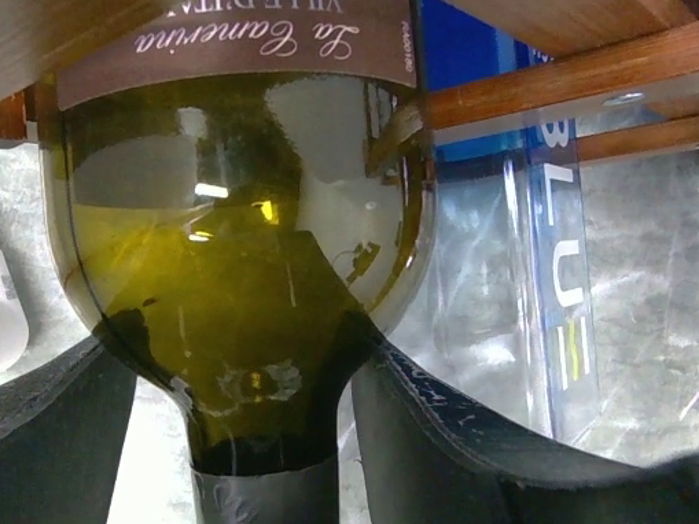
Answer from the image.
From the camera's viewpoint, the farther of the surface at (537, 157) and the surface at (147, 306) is the surface at (537, 157).
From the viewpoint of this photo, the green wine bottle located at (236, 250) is 90 mm away.
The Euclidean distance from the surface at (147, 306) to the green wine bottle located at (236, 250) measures 18 mm.
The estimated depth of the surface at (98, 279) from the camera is 93 mm.
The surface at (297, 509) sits 103 mm from the camera.
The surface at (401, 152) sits 102 mm from the camera.
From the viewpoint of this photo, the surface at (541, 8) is 95 mm away.
